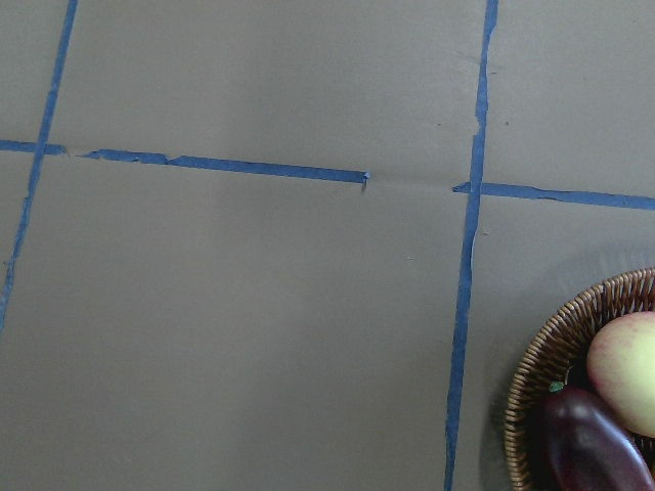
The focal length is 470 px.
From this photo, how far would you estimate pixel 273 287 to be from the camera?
396 mm

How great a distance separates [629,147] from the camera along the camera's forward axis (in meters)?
0.38

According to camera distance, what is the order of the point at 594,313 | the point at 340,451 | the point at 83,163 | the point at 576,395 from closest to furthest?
the point at 576,395 < the point at 594,313 < the point at 340,451 < the point at 83,163

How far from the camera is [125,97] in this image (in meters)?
0.44

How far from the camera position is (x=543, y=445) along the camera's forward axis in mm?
297

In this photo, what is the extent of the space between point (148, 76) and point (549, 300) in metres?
0.40

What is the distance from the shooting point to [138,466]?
0.39 metres

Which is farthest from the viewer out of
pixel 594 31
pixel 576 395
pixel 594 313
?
pixel 594 31

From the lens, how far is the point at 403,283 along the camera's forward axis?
384 mm

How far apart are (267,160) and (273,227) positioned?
0.200 feet

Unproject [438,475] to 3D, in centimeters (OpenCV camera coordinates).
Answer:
(8.3, 17.5, 35.8)

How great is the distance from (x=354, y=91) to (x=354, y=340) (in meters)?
0.21

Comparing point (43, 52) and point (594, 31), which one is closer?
point (594, 31)

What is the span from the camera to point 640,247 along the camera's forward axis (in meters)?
0.37

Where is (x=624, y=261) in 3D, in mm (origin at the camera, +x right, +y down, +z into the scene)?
(230, 14, 367)

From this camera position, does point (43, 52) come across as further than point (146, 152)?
Yes

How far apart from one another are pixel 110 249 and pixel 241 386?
0.17m

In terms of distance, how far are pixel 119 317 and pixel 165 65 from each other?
0.769 feet

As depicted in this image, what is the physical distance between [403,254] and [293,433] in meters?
0.17

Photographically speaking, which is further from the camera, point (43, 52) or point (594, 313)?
point (43, 52)

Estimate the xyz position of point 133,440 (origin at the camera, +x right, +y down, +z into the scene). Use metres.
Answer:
(-0.161, 0.162, 0.390)

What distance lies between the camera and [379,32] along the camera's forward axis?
16.62 inches

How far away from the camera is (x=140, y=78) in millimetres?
443
